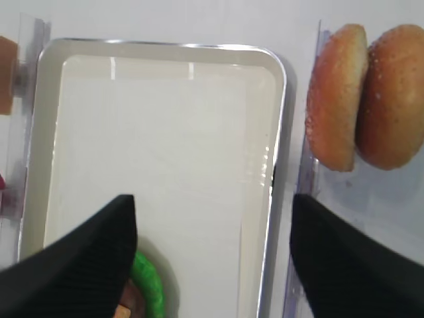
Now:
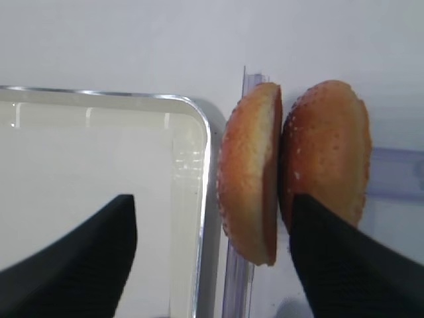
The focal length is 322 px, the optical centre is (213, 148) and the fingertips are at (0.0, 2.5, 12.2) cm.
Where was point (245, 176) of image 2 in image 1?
[345, 86]
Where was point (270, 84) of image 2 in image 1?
[356, 24]
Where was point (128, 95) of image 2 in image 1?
[217, 46]
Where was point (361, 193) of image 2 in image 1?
out of view
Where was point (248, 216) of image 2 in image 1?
[344, 118]
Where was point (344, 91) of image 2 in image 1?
[419, 29]
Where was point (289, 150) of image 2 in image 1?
[369, 79]
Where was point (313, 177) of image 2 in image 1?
[393, 94]
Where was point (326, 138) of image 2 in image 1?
[405, 63]
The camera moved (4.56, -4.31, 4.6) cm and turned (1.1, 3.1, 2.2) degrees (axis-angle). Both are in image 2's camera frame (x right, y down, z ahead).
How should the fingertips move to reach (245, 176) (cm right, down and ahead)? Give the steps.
Match in image 1: (345, 86)
Lens distortion: small
Without the rotation = (345, 86) rotated by (-1.1, -3.1, -2.2) degrees = (322, 89)
Parallax in y = 89 − 176 = -87 px
Pixels from centre = 89 − 148 = -59 px
Depth = (focal length × move down − pixels from centre × move ahead) / parallax = (322 × (-4.31) − (-59) × 4.6) / (-87) = (-1387.82 − (-271.4)) / (-87) = -1116.42 / (-87) = 12.8 cm
Right of the camera = (x − centre x) × depth / focal length = (245 − 213) × 12.8 / 322 = 1.3 cm
Down from the camera = (y − centre y) × depth / focal length = (176 − 148) × 12.8 / 322 = 1.1 cm
Offset = (right, down, depth) − fingertips = (1.3, 1.1, 12.8) − (0.0, 2.5, 12.2) = (1.3, -1.4, 0.6) cm
Between the fingers? maybe
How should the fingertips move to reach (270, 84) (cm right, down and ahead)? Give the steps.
Match in image 1: (356, 24)
Lens distortion: small
Without the rotation = (356, 24) rotated by (-1.1, -3.1, -2.2) degrees = (330, 29)
Parallax in x = 330 − 270 = 60 px
Pixels from centre = 330 − 213 = 117 px
Depth = (focal length × move right − pixels from centre × move ahead) / parallax = (322 × 4.56 − 117 × 4.6) / 60 = (1468.32 − 538.2) / 60 = 930.12 / 60 = 15.5 cm
Right of the camera = (x − centre x) × depth / focal length = (270 − 213) × 15.5 / 322 = 2.7 cm
Down from the camera = (y − centre y) × depth / focal length = (84 − 148) × 15.5 / 322 = -3.1 cm
Offset = (right, down, depth) − fingertips = (2.7, -3.1, 15.5) − (0.0, 2.5, 12.2) = (2.7, -5.6, 3.3) cm
Between the fingers? no
